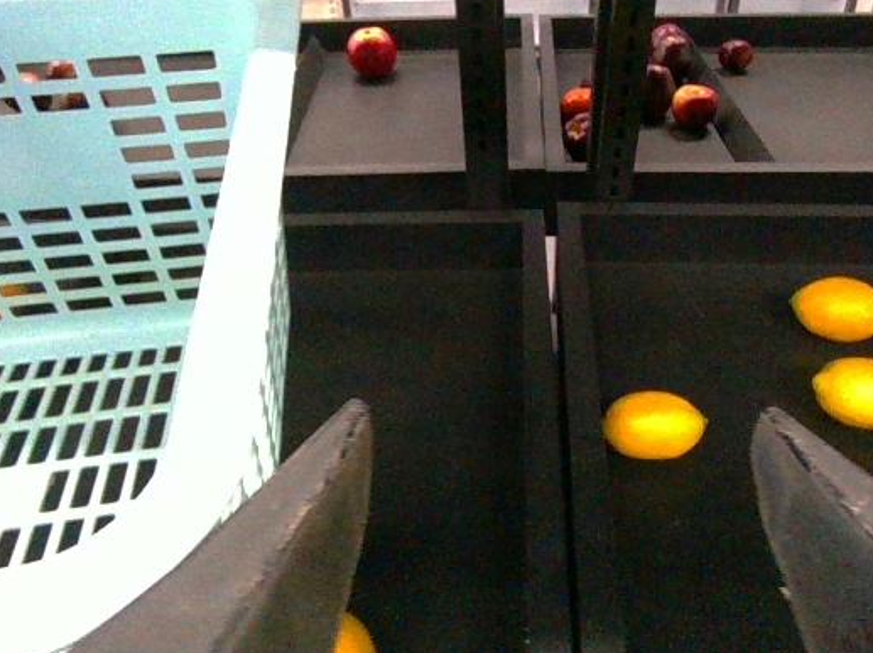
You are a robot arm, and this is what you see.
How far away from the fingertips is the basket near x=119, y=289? I'd put it at 36.7 cm.
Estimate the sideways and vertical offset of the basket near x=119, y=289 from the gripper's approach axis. Go 23.1 cm to the left and 12.9 cm down.
